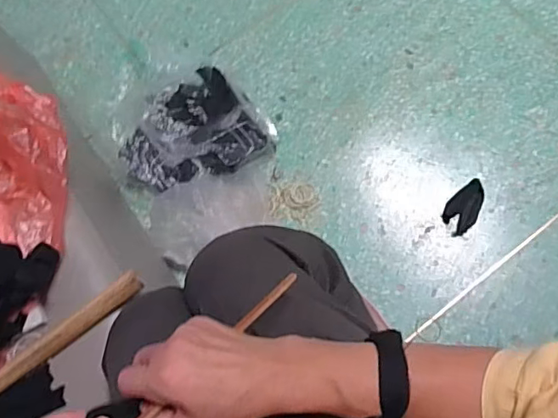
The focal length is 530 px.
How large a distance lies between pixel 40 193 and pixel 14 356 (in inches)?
7.80

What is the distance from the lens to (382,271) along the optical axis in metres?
0.987

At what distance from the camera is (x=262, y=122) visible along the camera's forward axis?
1.023 meters

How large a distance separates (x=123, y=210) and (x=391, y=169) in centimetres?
52.3

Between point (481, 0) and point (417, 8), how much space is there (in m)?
0.138

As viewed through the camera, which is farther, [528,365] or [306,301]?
[306,301]

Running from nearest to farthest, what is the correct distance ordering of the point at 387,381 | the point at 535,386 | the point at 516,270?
1. the point at 535,386
2. the point at 387,381
3. the point at 516,270

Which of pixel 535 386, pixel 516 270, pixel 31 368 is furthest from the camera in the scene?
pixel 516 270

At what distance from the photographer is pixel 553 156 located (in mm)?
1009

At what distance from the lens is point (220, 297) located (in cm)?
58.1

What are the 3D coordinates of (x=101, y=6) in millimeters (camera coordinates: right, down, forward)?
(-387, -444, 1156)

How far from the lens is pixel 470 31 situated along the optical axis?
3.538 feet

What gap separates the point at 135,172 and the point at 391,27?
599 mm

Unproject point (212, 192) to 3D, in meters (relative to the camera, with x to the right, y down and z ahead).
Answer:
(-0.117, -0.031, 0.951)

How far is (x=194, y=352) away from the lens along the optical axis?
0.379 metres

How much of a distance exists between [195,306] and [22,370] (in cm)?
22.7

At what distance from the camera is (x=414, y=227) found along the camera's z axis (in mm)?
1002

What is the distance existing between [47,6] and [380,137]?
0.790m

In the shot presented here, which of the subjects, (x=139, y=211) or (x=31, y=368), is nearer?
(x=31, y=368)

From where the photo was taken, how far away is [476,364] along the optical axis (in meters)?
0.371

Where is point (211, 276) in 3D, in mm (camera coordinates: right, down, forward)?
(-74, 74, 588)

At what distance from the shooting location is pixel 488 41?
106.9 centimetres

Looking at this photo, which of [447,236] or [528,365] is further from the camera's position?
[447,236]
